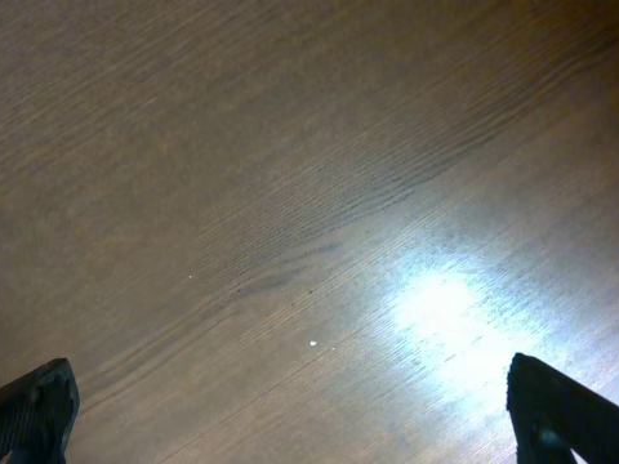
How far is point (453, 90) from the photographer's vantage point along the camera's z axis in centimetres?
34.6

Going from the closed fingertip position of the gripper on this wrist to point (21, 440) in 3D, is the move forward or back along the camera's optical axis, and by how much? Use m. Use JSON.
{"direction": "back", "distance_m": 0.028}

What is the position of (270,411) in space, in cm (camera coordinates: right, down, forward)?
(-3.4, 15.3, 35.4)

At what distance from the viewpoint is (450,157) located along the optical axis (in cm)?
35.6

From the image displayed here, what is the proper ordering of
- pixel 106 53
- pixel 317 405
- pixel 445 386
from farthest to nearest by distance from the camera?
pixel 445 386
pixel 317 405
pixel 106 53

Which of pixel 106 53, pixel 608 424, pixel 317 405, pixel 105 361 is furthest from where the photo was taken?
pixel 317 405

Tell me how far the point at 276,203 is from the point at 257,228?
2.5 cm

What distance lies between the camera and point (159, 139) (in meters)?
0.294

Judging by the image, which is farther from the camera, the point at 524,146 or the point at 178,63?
the point at 524,146

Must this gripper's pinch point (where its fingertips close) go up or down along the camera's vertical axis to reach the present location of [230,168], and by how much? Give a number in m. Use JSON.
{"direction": "up", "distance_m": 0.082}

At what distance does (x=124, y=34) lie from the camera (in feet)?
0.909

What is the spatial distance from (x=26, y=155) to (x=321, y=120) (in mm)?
213

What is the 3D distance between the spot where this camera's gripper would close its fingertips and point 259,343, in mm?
255

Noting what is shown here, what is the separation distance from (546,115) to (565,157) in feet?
0.142

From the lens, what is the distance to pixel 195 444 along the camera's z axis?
34.1 centimetres

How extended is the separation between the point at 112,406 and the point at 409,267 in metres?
0.267

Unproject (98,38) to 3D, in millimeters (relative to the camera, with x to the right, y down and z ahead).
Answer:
(-144, -133, 273)

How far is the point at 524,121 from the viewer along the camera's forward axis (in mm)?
368

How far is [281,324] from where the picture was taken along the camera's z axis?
34.3cm

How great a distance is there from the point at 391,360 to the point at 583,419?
313 mm

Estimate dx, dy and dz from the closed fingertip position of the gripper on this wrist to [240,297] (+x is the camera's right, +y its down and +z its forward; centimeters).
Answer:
(-4.8, 1.7, 23.5)

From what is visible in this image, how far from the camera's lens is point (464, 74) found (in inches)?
13.64

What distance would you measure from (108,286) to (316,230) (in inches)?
6.48

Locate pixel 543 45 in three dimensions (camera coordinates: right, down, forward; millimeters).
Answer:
(194, -155, 361)

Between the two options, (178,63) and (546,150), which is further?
(546,150)

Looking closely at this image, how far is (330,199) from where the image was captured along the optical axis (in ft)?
1.099
